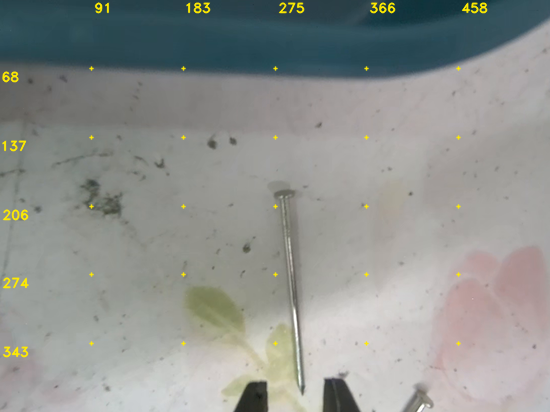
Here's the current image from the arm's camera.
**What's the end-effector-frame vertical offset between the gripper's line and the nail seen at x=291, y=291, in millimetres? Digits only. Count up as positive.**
+9

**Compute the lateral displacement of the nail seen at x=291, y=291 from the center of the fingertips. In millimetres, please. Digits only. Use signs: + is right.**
-2

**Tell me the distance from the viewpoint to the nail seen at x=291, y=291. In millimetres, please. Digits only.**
121

